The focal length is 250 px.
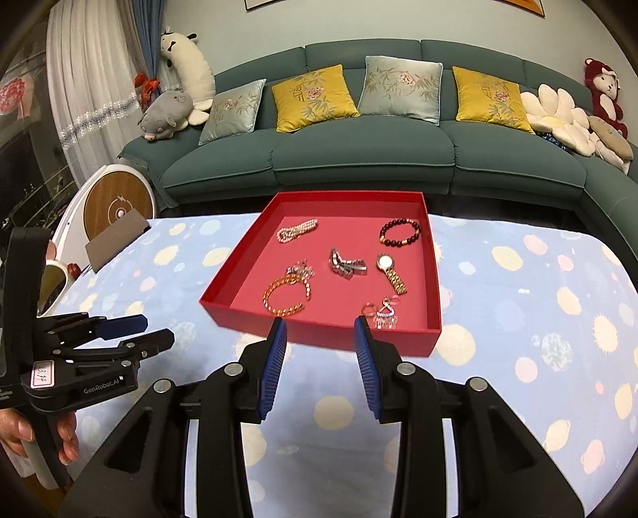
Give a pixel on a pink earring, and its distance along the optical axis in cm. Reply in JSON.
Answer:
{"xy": [383, 311], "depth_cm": 25.5}

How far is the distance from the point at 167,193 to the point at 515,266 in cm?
149.6

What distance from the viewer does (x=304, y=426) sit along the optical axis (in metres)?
0.17

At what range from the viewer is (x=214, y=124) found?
1.22 metres

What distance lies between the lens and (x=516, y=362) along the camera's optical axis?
0.557 ft

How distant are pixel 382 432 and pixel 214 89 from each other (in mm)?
2046

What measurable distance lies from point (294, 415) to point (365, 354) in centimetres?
14.2

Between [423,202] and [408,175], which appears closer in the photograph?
[423,202]

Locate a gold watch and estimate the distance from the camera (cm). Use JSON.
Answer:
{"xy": [392, 273], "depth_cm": 28.8}

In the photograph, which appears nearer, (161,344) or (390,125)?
(161,344)

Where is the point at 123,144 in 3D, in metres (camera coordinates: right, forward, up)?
(-1.281, 1.092, 0.745)

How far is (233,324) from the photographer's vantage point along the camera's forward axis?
25.4cm

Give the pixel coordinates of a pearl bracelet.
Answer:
(297, 230)

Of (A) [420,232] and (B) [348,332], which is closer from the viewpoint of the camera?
(B) [348,332]

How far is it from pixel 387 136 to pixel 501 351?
0.84 m

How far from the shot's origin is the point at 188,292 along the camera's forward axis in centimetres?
32.7

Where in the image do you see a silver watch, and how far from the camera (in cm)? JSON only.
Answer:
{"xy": [346, 266], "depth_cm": 30.4}

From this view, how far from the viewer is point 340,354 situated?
0.23 meters

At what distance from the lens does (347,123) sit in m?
0.97

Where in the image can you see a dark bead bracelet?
[400, 233]

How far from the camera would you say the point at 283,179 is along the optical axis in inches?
37.67

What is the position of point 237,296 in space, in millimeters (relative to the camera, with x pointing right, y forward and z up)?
(-107, 306, -49)

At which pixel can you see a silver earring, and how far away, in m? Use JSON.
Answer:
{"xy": [301, 271], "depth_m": 0.319}
